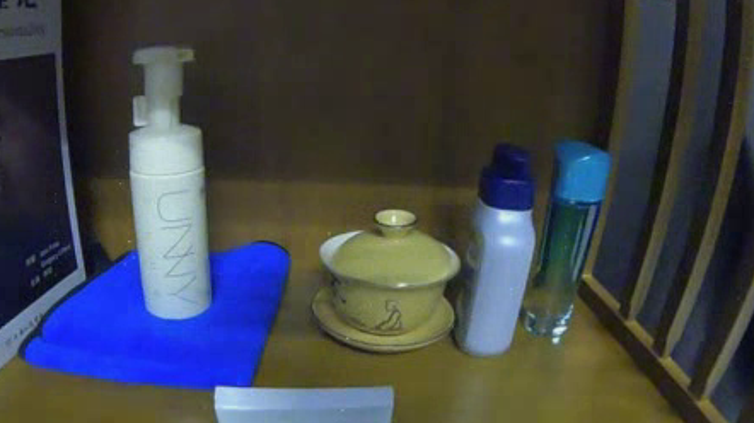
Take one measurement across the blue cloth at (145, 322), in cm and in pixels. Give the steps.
Physical size ≈ 14.3 cm
Endpoints: (41, 331), (278, 311)
Apparent size = √((278 − 41)² + (331 − 311)²) = 238 px
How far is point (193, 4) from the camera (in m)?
0.342
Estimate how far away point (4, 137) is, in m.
0.271
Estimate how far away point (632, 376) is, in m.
0.296
